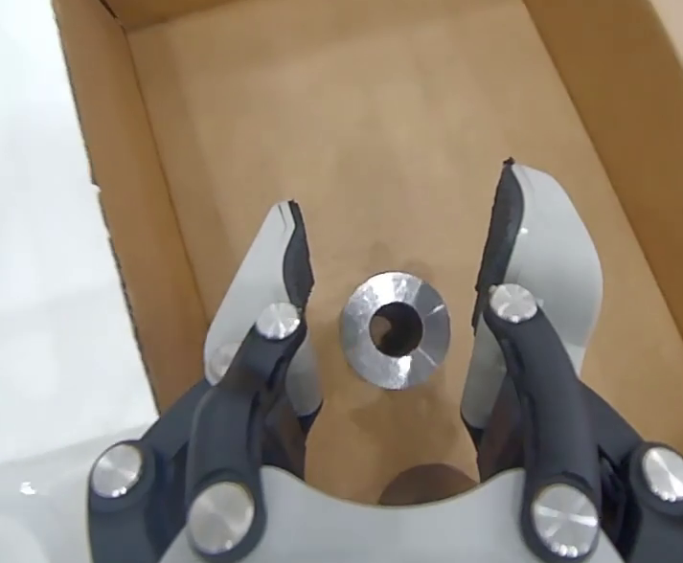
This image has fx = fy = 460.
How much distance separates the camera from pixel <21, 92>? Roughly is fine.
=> Its depth is about 22 centimetres.
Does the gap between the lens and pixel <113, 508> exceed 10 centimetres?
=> no
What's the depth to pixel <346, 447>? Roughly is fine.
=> I'd estimate 20 centimetres.
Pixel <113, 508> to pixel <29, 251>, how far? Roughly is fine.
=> Around 18 centimetres, point to point.
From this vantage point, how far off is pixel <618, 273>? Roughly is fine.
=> Pixel <618, 273> sits about 21 centimetres away.
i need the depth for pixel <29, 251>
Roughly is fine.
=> It's roughly 22 centimetres from the lens.
